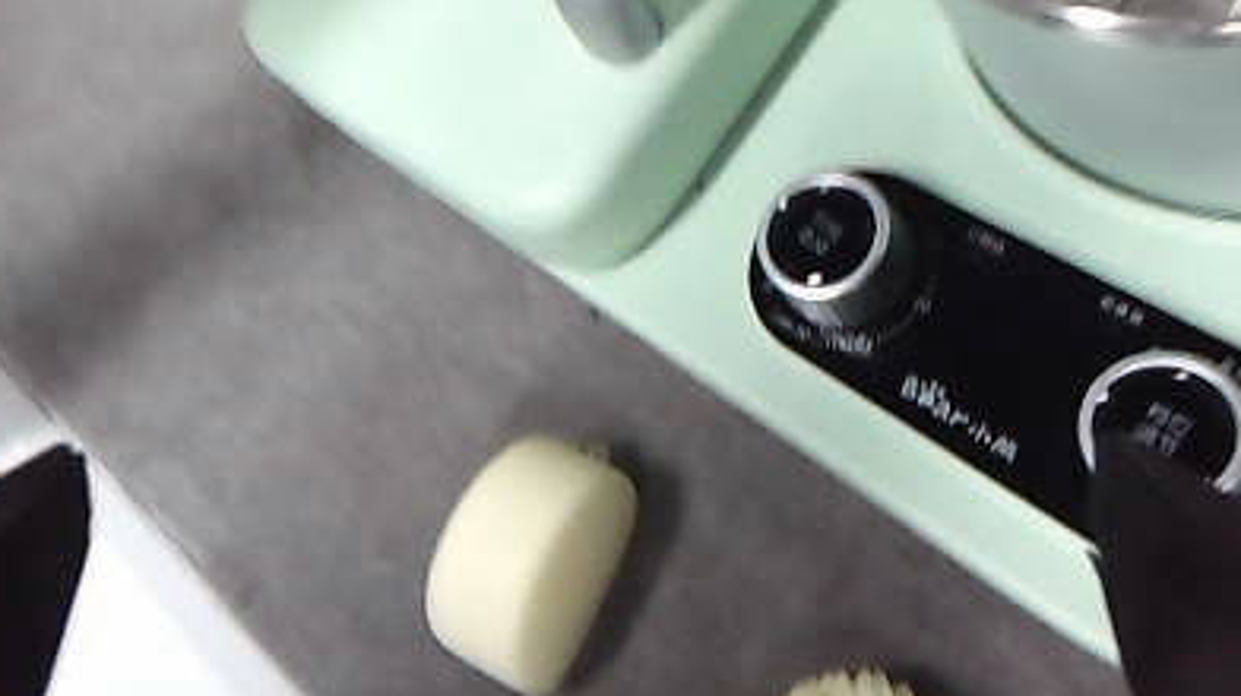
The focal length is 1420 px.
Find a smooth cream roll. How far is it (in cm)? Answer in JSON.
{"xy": [530, 564], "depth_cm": 36.8}
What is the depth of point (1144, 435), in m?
0.282
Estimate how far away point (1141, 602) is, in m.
0.112
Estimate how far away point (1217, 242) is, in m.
0.309
